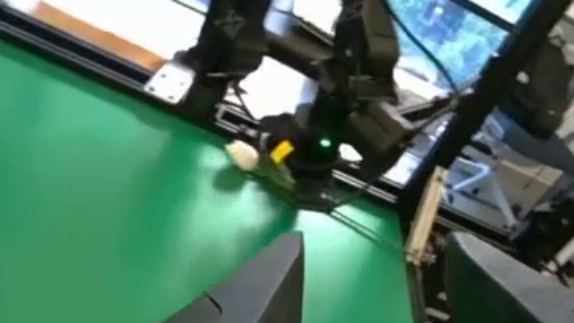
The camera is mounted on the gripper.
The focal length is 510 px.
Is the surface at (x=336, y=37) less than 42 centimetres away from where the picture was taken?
No
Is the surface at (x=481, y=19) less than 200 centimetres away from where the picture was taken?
No
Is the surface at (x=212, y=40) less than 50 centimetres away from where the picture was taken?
No
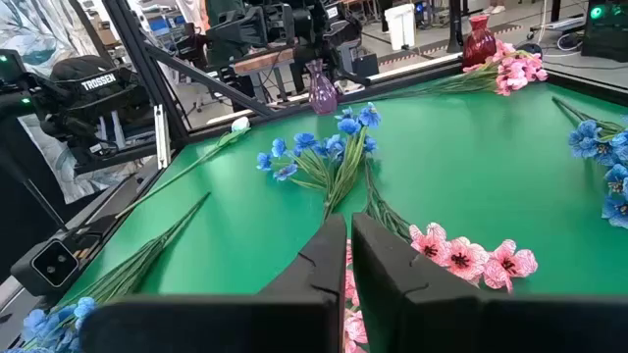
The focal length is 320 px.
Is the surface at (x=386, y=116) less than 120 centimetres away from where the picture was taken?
Yes
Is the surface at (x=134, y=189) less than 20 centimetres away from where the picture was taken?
No
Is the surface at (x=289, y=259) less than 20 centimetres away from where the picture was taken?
No
